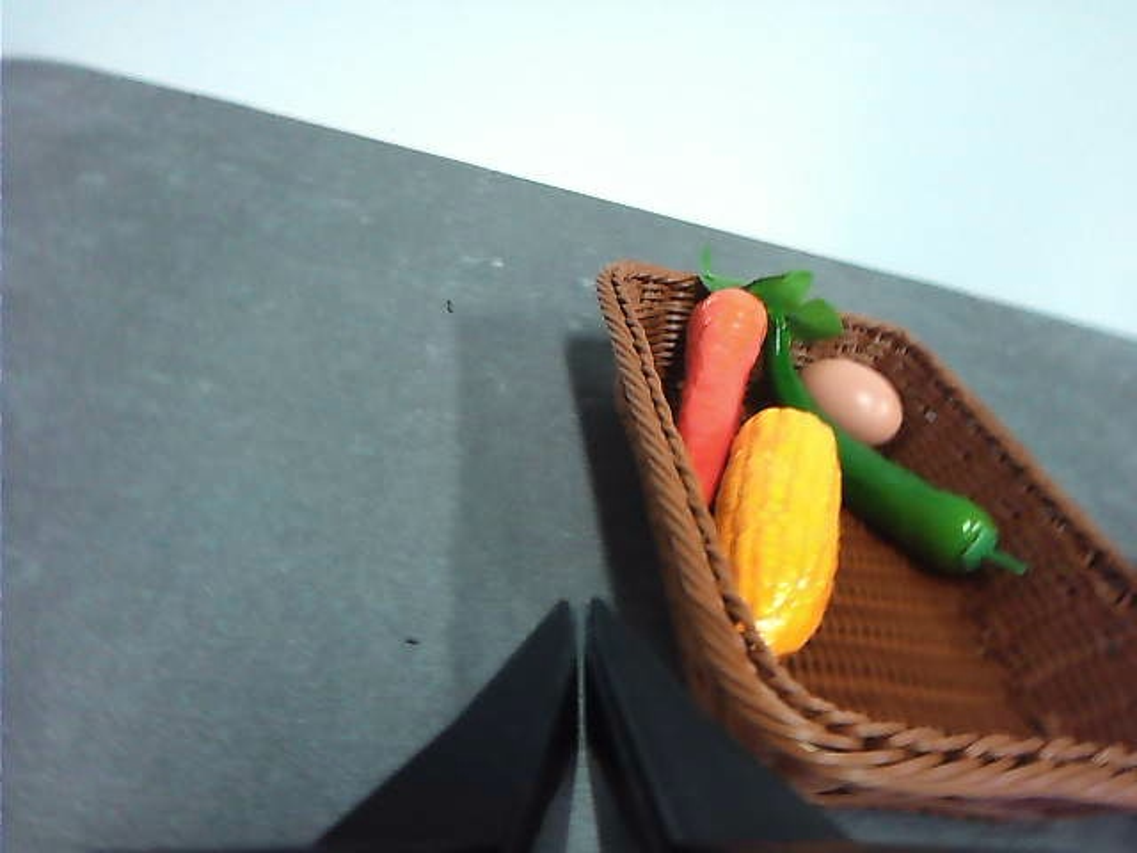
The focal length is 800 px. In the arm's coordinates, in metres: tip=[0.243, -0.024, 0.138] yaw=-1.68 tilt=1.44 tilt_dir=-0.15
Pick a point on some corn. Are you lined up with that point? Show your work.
Corn: at (782, 523)
Spot straight below the gripper: below the picture
Gap right in the picture ≈ 0.089 m
Gap up in the picture ≈ 0.136 m
Picture right, in the arm's axes = (cos(yaw), sin(yaw)) = (cos(-1.68), sin(-1.68)) = (-0.109, -0.994)
Picture up, in the arm's axes = (-sin(yaw), cos(yaw)) = (0.994, -0.109)
Move = gap right * picture right + gap up * picture up = 0.089 * (-0.109, -0.994) + 0.136 * (0.994, -0.109) = (0.125, -0.103) m
New position = tip + move = (0.243, -0.024) + (0.125, -0.103) = (0.368, -0.127) m
Length of the move = sqrt(0.125^2 + (-0.103)^2) = 0.162 m
Lined up (within 0.02 m)? 0.162 >= 0.02, so no
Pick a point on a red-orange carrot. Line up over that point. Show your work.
Red-orange carrot: at (722, 374)
Spot straight below the gripper: below the picture
Gap right in the picture ≈ 0.083 m
Gap up in the picture ≈ 0.246 m
Picture right, in the arm's axes = (cos(yaw), sin(yaw)) = (cos(-1.68), sin(-1.68)) = (-0.109, -0.994)
Picture up, in the arm's axes = (-sin(yaw), cos(yaw)) = (0.994, -0.109)
Move = gap right * picture right + gap up * picture up = 0.083 * (-0.109, -0.994) + 0.246 * (0.994, -0.109) = (0.235, -0.109) m
New position = tip + move = (0.243, -0.024) + (0.235, -0.109) = (0.478, -0.133) m
Length of the move = sqrt(0.235^2 + (-0.109)^2) = 0.259 m
Lined up already (within 0.02 m)? 0.259 >= 0.02, so no
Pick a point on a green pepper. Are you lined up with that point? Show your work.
Green pepper: at (898, 498)
Spot straight below the gripper: below the picture
Gap right in the picture ≈ 0.167 m
Gap up in the picture ≈ 0.207 m
Picture right, in the arm's axes = (cos(yaw), sin(yaw)) = (cos(-1.68), sin(-1.68)) = (-0.109, -0.994)
Picture up, in the arm's axes = (-sin(yaw), cos(yaw)) = (0.994, -0.109)
Move = gap right * picture right + gap up * picture up = 0.167 * (-0.109, -0.994) + 0.207 * (0.994, -0.109) = (0.188, -0.189) m
New position = tip + move = (0.243, -0.024) + (0.188, -0.189) = (0.431, -0.213) m
Length of the move = sqrt(0.188^2 + (-0.189)^2) = 0.267 m
Lined up (within 0.02 m)? 0.267 >= 0.02, so no
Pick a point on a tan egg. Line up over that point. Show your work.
Tan egg: at (855, 402)
Spot straight below the gripper: below the picture
Gap right in the picture ≈ 0.164 m
Gap up in the picture ≈ 0.277 m
Picture right, in the arm's axes = (cos(yaw), sin(yaw)) = (cos(-1.68), sin(-1.68)) = (-0.109, -0.994)
Picture up, in the arm's axes = (-sin(yaw), cos(yaw)) = (0.994, -0.109)
Move = gap right * picture right + gap up * picture up = 0.164 * (-0.109, -0.994) + 0.277 * (0.994, -0.109) = (0.257, -0.193) m
New position = tip + move = (0.243, -0.024) + (0.257, -0.193) = (0.500, -0.217) m
Length of the move = sqrt(0.257^2 + (-0.193)^2) = 0.321 m
Lined up already (within 0.02 m)? 0.321 >= 0.02, so no
